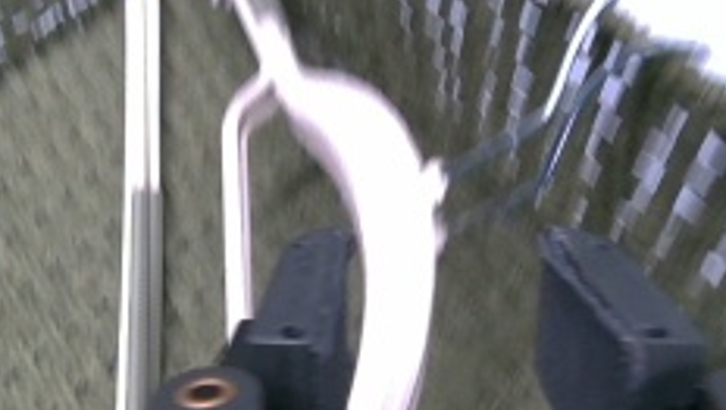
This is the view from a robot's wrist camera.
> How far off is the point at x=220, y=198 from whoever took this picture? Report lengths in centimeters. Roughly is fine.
That's 26cm.
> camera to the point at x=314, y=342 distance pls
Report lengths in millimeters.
About 74mm.
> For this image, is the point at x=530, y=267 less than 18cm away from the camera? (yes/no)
no
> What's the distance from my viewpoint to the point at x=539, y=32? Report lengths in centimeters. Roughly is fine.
Its depth is about 16cm.
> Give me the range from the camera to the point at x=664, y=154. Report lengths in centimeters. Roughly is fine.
15cm.
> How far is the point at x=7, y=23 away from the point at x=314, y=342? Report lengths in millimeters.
Approximately 288mm.
